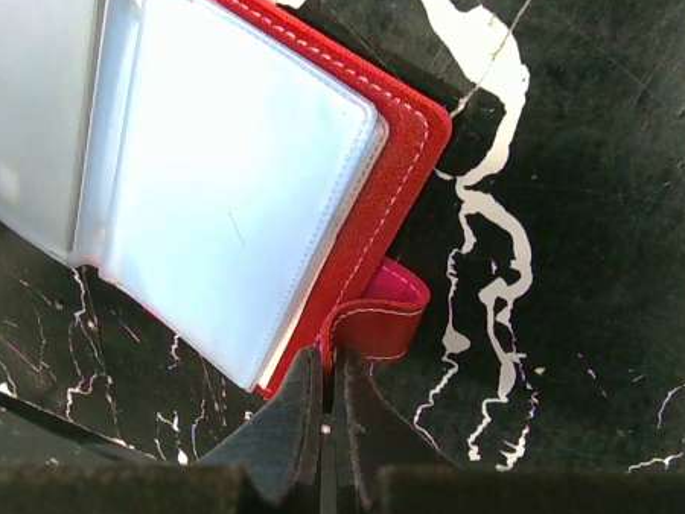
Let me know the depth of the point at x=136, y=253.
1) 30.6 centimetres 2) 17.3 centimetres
2)
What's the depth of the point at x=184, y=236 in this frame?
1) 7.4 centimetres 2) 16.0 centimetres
2)
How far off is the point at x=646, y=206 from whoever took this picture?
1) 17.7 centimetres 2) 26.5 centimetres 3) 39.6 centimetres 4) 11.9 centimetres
4)
